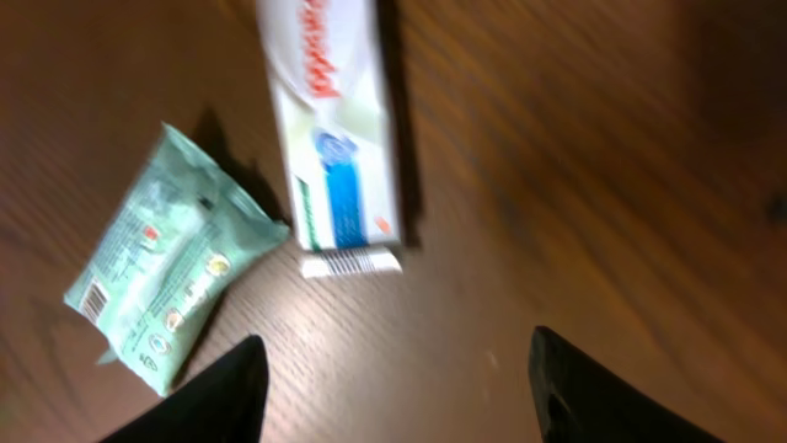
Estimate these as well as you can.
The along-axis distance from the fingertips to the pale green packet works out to 0.10 m.
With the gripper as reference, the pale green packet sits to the left.
